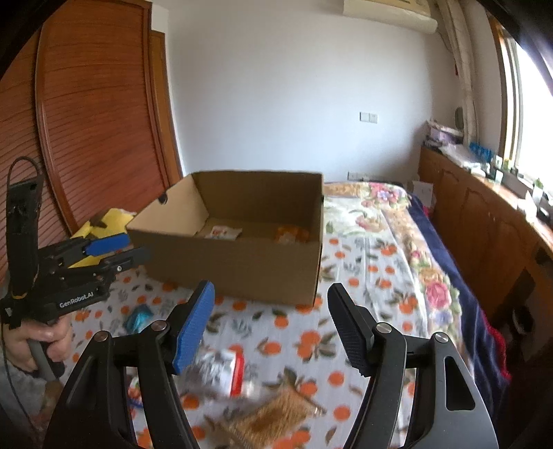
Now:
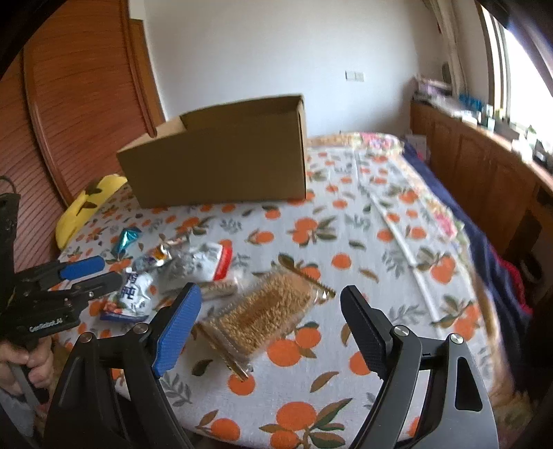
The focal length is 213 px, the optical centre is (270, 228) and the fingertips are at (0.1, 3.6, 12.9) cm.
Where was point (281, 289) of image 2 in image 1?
[284, 407]
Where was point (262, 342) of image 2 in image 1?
[268, 443]
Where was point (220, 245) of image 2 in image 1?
[233, 353]
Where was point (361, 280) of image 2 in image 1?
[348, 396]
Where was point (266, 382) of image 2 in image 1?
out of view
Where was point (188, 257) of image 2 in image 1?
[205, 367]
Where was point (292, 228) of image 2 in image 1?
[298, 341]
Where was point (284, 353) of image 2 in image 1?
[282, 446]
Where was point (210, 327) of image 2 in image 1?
[229, 431]
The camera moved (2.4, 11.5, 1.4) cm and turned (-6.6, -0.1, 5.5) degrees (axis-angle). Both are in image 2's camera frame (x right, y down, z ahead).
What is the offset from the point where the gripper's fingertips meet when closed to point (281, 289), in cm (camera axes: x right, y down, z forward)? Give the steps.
Match in image 1: (284, 407)
Lens distortion: too large to triangulate
Estimated depth ≈ 16.9 cm
Right of the camera ≈ 0.9 cm
Down from the camera ≈ 5.0 cm
From the fingertips = (right, down, depth) - fingertips = (0.9, 5.0, 16.9) - (0.1, 3.6, 12.9) = (0.8, 1.4, 4.0) cm
If I closed now, would that point be between the fingertips? no
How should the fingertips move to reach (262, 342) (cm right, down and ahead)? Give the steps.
Match in image 1: (268, 443)
Lens distortion: too large to triangulate
Estimated depth ≈ 13.8 cm
Right of the camera ≈ -0.6 cm
Down from the camera ≈ 8.2 cm
From the fingertips = (right, down, depth) - fingertips = (-0.6, 8.2, 13.8) - (0.1, 3.6, 12.9) = (-0.7, 4.6, 0.9) cm
If I closed now, would that point be between the fingertips? no
